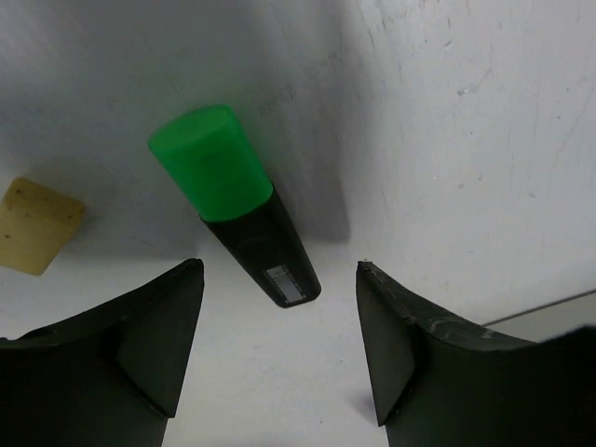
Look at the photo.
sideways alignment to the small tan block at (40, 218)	left: 74mm
